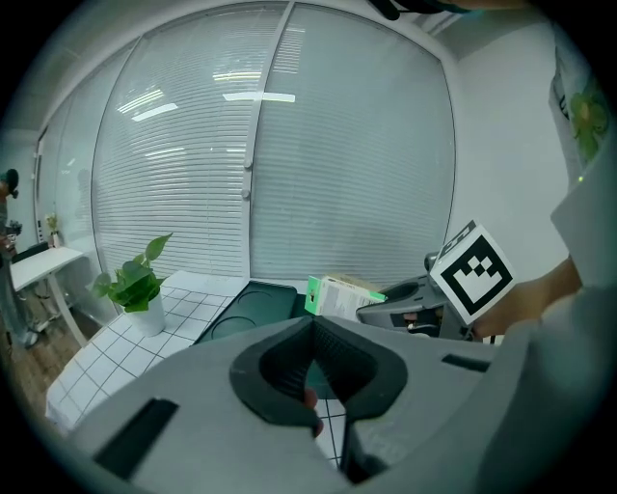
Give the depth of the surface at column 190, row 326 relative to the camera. Roughly 28.1 cm.
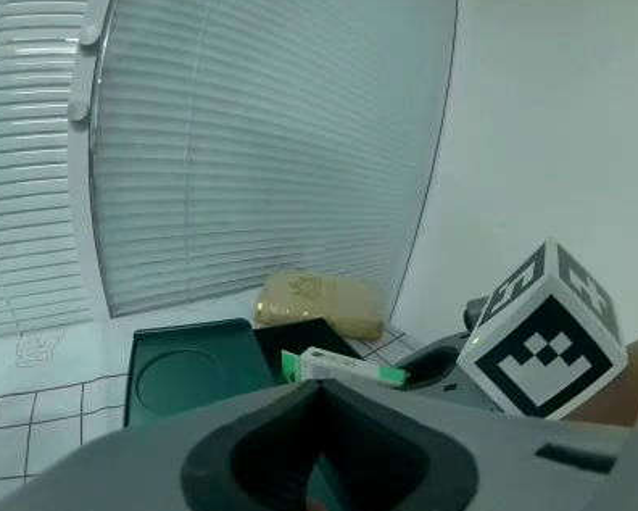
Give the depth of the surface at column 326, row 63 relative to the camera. Roughly 48.3 cm.
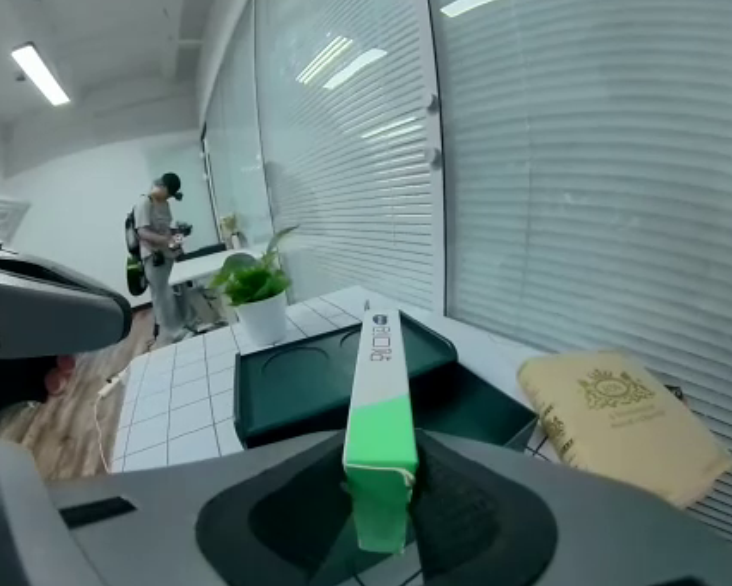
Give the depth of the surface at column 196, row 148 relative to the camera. Roughly 332.4 cm.
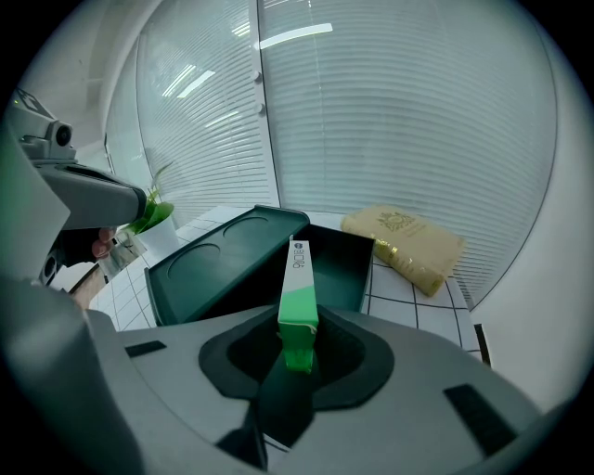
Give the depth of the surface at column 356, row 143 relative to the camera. Roughly 32.6 cm.
